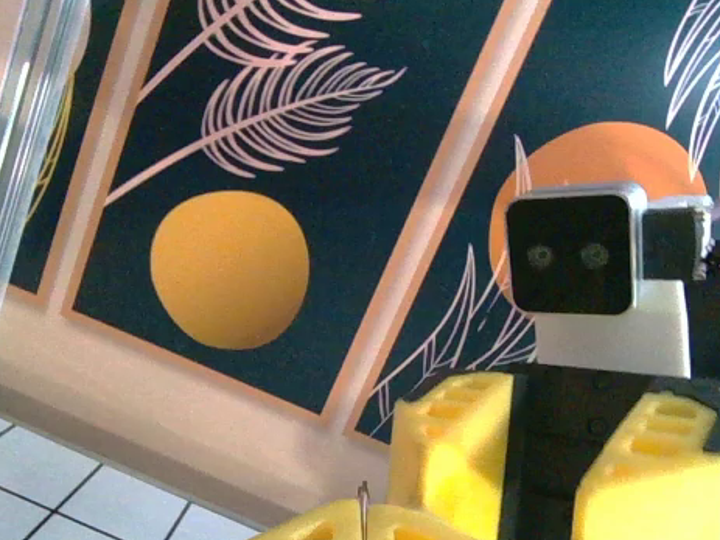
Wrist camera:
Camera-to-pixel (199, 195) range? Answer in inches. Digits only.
26.1
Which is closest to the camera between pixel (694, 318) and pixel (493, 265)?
pixel (694, 318)
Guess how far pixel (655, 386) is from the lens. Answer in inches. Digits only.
7.0
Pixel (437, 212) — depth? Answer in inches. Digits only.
25.7
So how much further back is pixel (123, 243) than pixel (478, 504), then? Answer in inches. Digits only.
19.7
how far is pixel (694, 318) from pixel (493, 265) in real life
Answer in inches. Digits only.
15.8
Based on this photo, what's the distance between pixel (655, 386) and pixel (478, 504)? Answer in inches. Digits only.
2.5
